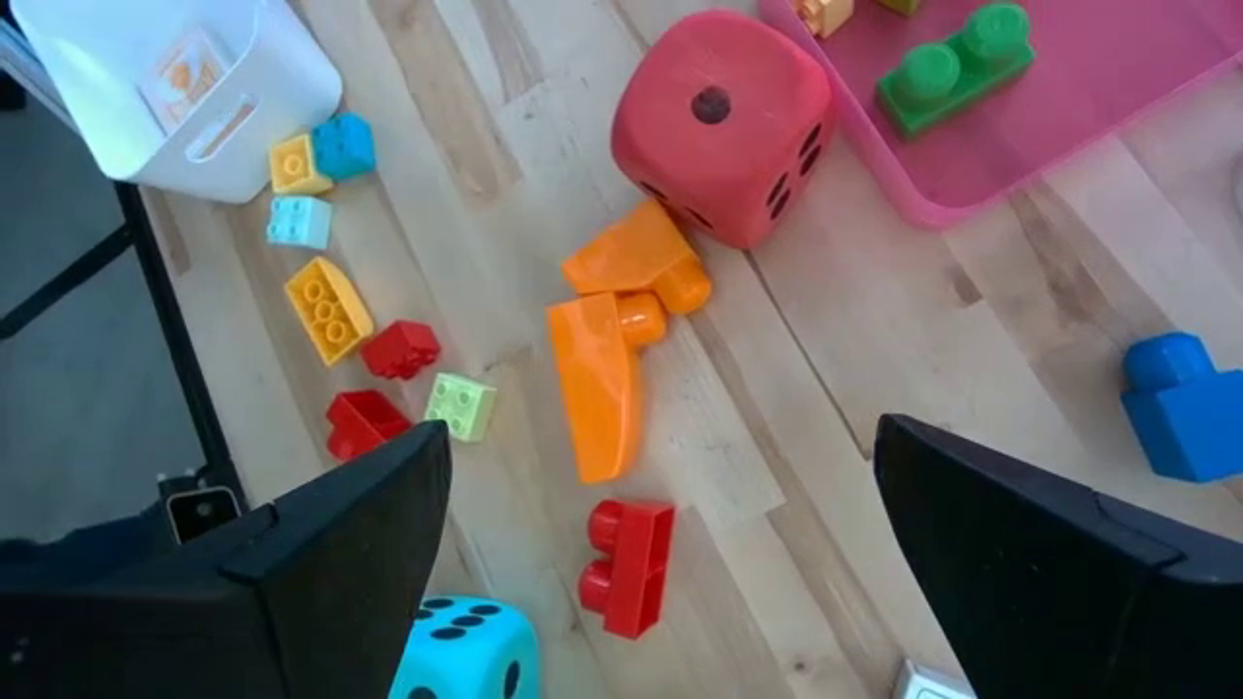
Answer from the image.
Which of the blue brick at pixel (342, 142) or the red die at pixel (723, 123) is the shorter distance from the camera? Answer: the red die
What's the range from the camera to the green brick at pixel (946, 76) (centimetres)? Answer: 28.2 cm
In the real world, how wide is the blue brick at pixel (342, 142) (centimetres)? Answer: 3.5 cm
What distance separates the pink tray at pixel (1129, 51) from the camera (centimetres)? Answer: 29.5 cm
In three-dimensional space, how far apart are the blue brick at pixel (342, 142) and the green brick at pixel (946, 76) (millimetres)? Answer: 344 mm
